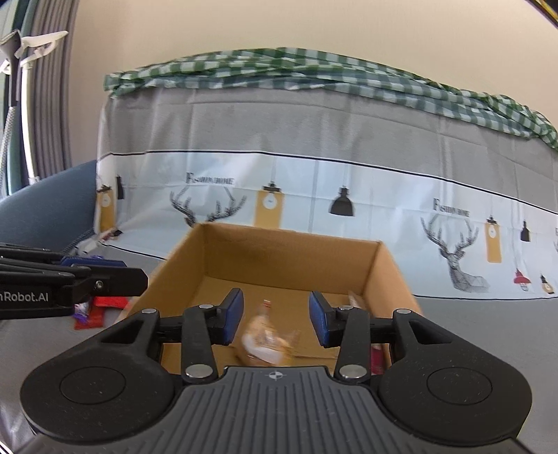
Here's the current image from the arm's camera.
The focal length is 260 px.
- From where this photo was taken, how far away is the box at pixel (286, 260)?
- ~39.7 centimeters.
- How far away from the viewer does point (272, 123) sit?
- ~58.2 centimeters.
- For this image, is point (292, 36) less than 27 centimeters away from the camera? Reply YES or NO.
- NO.
